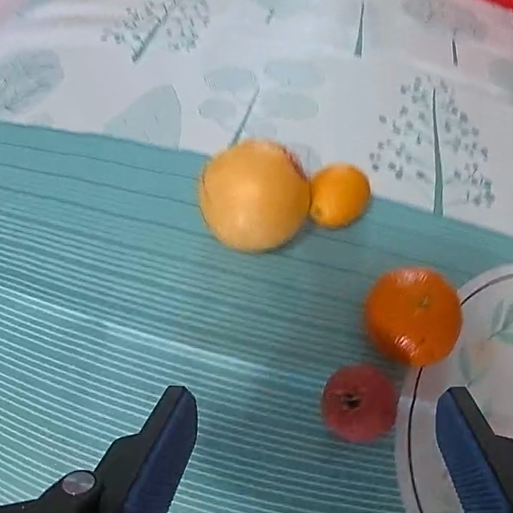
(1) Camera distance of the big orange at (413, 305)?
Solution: 7.5 inches
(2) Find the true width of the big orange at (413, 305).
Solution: 1.8 inches
